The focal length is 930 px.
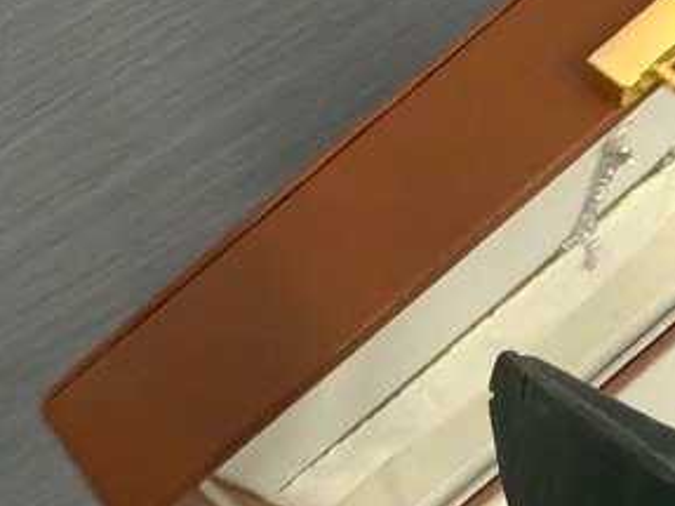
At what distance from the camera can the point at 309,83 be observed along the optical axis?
0.378m

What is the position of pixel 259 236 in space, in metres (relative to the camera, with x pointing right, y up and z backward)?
(-0.013, 0.003, -0.147)

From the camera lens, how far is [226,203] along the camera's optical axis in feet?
1.214

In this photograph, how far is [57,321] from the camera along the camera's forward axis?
36.4cm

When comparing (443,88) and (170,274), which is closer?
(443,88)

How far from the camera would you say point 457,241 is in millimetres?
143

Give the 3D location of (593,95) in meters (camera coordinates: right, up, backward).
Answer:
(0.039, 0.024, -0.147)

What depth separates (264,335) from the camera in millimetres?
143

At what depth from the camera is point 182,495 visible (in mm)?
139

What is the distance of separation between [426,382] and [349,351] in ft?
0.424

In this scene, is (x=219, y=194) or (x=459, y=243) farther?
(x=219, y=194)

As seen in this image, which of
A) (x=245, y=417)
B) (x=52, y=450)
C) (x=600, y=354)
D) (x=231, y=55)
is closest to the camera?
(x=245, y=417)

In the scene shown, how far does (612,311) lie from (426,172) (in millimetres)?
172

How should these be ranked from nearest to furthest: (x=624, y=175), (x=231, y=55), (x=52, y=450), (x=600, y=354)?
1. (x=624, y=175)
2. (x=600, y=354)
3. (x=52, y=450)
4. (x=231, y=55)

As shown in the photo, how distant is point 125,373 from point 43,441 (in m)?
0.235

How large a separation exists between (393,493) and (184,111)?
0.177 m

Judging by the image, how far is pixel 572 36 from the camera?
0.150 meters

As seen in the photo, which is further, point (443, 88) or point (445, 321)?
point (445, 321)

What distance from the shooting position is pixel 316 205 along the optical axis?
0.483 feet

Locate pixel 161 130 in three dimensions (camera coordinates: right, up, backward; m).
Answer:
(-0.073, 0.050, -0.376)

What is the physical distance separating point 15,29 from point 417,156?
0.292 meters

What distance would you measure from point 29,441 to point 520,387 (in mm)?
270

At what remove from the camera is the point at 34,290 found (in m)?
0.366
